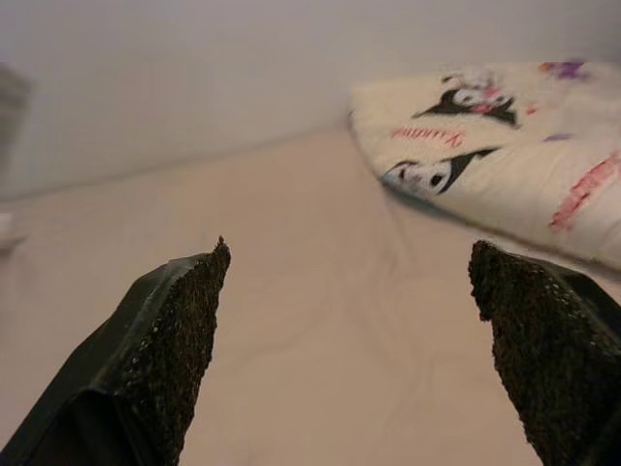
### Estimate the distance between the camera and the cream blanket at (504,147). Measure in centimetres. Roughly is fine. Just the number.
56

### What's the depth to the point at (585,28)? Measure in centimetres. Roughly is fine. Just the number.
94

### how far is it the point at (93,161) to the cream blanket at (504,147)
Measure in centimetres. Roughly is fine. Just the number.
89

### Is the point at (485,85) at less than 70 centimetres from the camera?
No

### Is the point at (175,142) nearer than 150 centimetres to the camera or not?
Yes

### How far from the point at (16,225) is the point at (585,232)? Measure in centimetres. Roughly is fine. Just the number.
103

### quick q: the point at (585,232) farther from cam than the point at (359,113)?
No

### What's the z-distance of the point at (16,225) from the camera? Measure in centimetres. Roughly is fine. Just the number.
85

